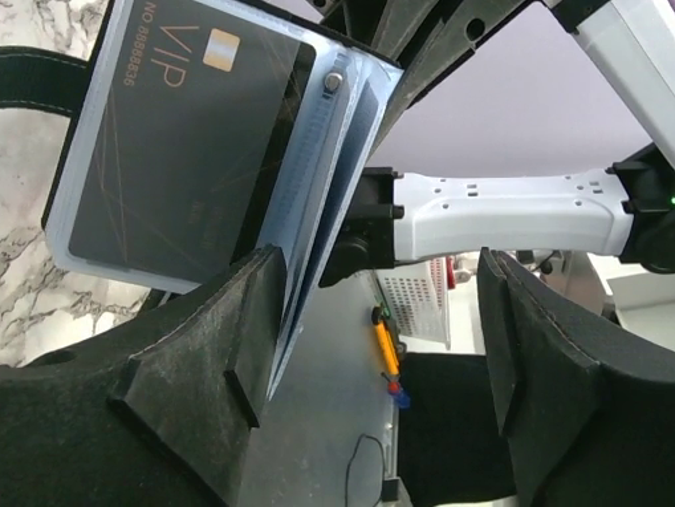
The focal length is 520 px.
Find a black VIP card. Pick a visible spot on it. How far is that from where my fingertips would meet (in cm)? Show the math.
Where the fingertips would meet: pixel (380, 260), depth ≈ 14.9 cm
Black VIP card: pixel (208, 85), depth ≈ 15.3 cm
Forward = object depth - fingertip depth = 15.3 - 14.9 = 0.4 cm
Right of the fingertips ≈ -5.1 cm
Down from the fingertips ≈ -5.1 cm
Straight-line distance = √(forward² + right² + down²) = √(0.4² + (-5.1)² + (-5.1)²) = 7.2 cm
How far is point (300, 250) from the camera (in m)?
0.157
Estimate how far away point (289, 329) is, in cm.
15.5
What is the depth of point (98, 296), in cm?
29.8
